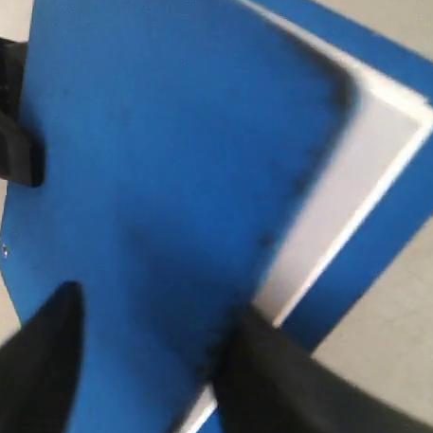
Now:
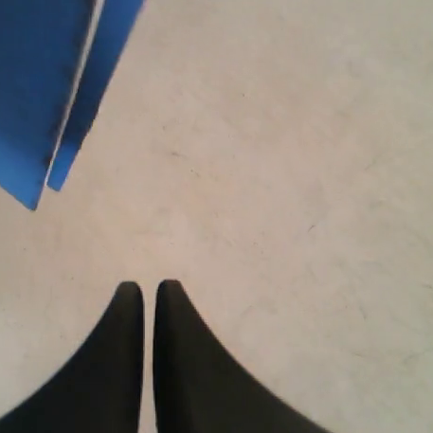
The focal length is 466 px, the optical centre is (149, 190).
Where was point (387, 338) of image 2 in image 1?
out of view
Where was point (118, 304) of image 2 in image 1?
on the gripper
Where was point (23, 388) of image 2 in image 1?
out of view
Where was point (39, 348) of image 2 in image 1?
out of view
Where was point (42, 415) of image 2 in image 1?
on the gripper
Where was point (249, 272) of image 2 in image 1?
out of view
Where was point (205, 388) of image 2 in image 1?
on the gripper
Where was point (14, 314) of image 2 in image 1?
out of view
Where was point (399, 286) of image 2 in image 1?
out of view
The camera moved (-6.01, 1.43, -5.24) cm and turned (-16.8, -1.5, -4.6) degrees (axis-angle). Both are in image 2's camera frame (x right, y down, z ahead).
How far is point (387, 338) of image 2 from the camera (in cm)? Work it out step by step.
In image 1: out of view, so can't triangulate
Depth by eye: about 21.4 cm
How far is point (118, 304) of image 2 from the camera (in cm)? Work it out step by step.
In image 1: it moves with the camera, so can't triangulate
Depth by eye: about 10.2 cm
